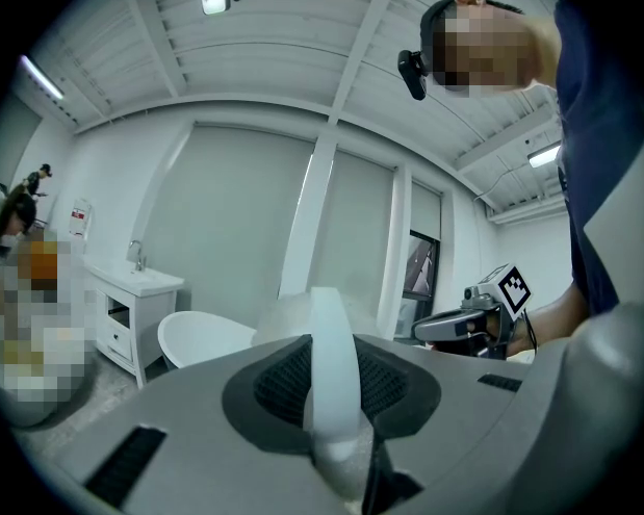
(1) does the camera sit more than 2.9 m from the spot at (328, 140)
True or false?
Solution: false
(2) How far is the spot at (208, 137) from where the picture was taken (meters)? Number only.
Solution: 1.29
(3) Find the distance between the spot at (343, 259) and the camera. I need it in meters. Number only.
Solution: 1.48
(4) Estimate how far from the lens the spot at (344, 186) is. I need it in meters. Number only.
Solution: 1.55
(5) Camera-to-spot at (291, 224) range (meters)? Number only.
Solution: 1.42
(6) depth from camera for the spot at (319, 285)
I need it in meters. Number only.
Solution: 1.40
(7) What's the camera's distance to the spot at (357, 275) (meters)? Number only.
Solution: 1.49
